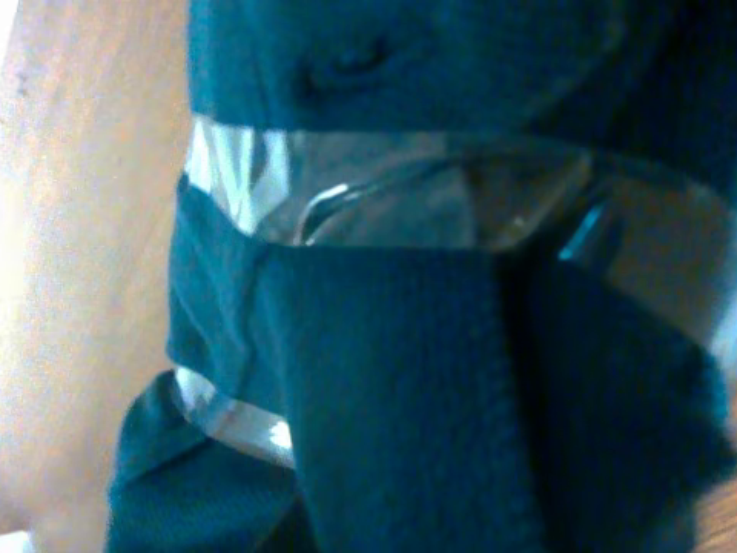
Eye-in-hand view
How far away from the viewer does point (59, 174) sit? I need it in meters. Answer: Somewhere near 0.298 m.
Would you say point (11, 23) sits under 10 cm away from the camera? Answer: no
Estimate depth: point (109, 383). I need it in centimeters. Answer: I'd say 25.9 cm.
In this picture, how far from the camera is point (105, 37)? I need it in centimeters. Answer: Around 25.8 cm.
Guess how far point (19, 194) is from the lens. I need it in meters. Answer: 0.341 m from the camera.
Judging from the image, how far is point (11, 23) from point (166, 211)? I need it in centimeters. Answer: Just about 23.6 cm.
